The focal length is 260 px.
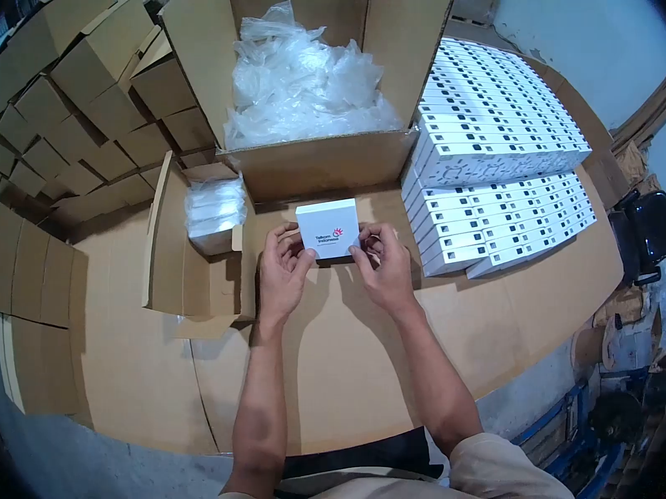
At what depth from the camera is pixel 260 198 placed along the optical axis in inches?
16.99

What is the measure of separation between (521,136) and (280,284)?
0.486 meters

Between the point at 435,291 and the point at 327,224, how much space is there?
8.76 inches

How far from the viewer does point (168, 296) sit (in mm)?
289

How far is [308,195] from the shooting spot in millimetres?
463

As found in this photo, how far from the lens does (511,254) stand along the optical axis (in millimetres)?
357

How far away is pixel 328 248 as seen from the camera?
0.383m

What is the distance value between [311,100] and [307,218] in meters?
0.224

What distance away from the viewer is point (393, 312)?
0.341 metres

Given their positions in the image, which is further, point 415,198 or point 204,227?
point 415,198

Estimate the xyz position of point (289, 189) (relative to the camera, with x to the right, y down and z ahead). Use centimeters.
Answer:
(-7.5, -10.5, 43.3)

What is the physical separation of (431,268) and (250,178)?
1.079 ft

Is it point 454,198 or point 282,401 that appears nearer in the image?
point 282,401

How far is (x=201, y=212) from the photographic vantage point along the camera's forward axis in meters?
0.342

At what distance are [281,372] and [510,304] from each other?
0.430 metres

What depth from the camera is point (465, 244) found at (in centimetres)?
35.6

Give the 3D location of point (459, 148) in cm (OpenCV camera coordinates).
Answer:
(18.0, -14.0, 31.0)

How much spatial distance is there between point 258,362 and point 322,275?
0.573 feet

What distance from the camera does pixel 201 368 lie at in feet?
1.167

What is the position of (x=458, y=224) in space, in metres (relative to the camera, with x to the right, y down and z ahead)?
(0.198, -0.037, 0.368)
